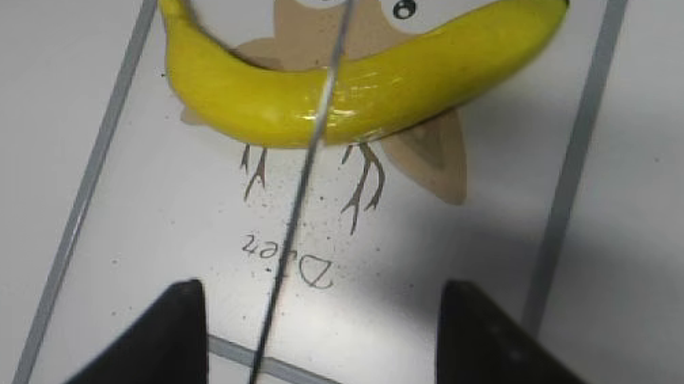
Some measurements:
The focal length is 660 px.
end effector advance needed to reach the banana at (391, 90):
17.0 centimeters
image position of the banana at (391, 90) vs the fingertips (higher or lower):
higher
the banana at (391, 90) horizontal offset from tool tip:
right by 3.1 centimeters
